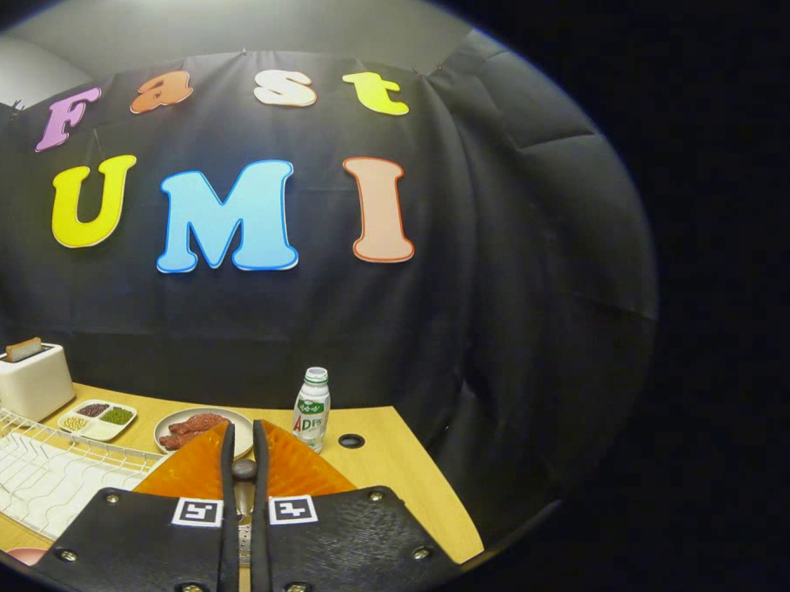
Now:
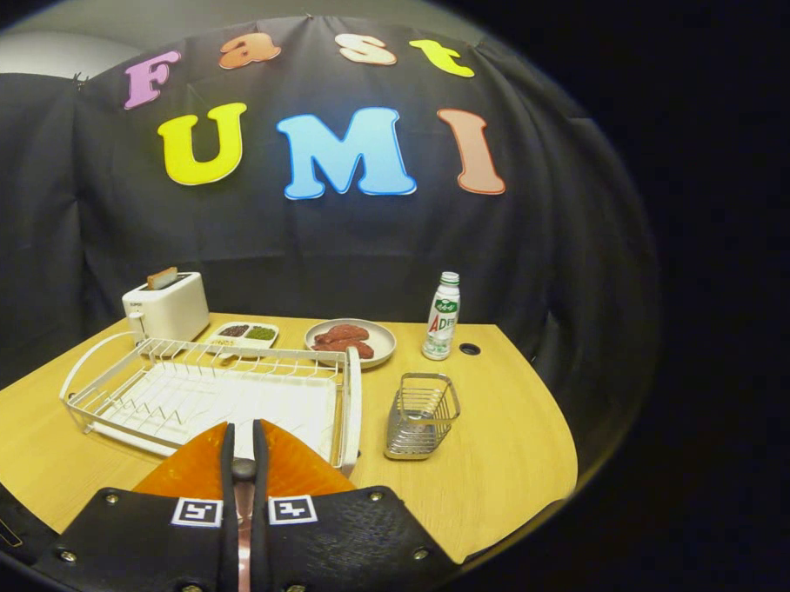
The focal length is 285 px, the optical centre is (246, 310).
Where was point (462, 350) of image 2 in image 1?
[341, 443]
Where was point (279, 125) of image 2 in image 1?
[164, 183]
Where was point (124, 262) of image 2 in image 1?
[7, 320]
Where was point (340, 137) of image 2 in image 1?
[222, 199]
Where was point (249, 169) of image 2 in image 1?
[127, 233]
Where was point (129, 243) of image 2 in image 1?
[12, 301]
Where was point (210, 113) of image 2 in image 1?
[101, 165]
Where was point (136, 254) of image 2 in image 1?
[17, 313]
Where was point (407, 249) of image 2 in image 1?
[284, 330]
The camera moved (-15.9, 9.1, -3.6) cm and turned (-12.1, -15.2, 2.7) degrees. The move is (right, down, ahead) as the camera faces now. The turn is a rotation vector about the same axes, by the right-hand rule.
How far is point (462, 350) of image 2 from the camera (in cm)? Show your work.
In image 1: (341, 443)
Lens distortion: too large to triangulate
Depth ~ 50.2 cm
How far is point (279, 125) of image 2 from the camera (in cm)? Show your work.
In image 1: (164, 183)
Lens distortion: too large to triangulate
Depth ~ 61.7 cm
